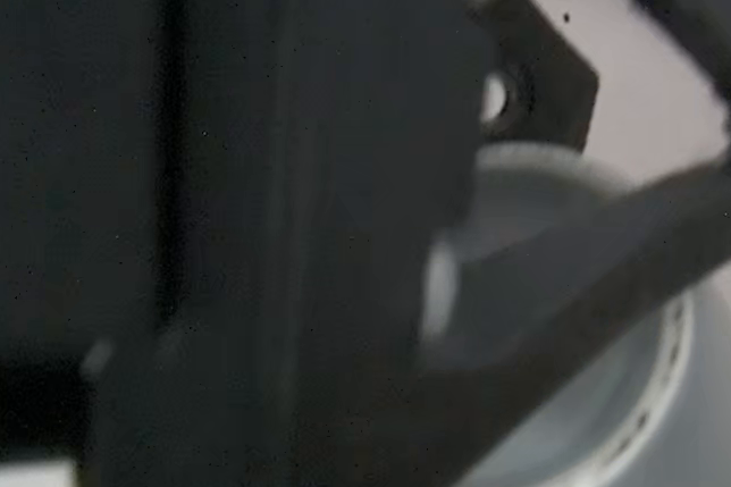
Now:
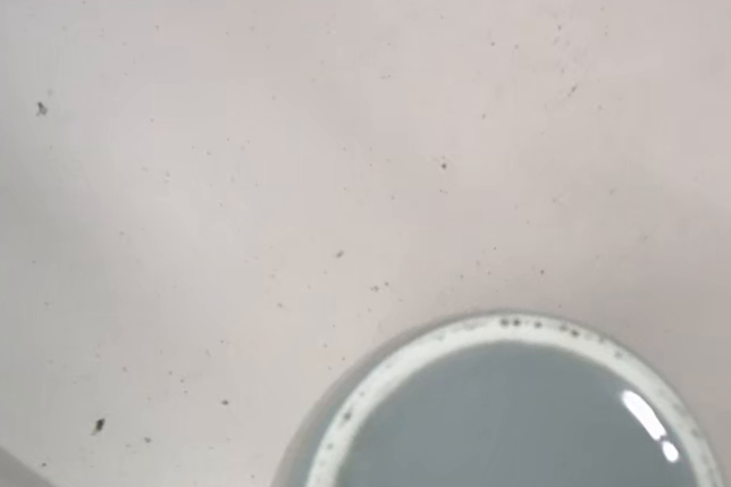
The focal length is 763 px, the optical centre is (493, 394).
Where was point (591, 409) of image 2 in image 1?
moved
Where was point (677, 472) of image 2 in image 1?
moved
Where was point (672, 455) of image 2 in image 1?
moved
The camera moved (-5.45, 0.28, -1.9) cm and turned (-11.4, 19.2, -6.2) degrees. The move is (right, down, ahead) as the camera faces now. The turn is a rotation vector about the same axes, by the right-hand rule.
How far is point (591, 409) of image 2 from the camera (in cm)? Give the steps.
Match in image 1: it moved, so can't triangulate
Depth: about 9.3 cm
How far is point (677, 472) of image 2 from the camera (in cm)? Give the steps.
Match in image 1: it moved, so can't triangulate
Depth: about 9.2 cm
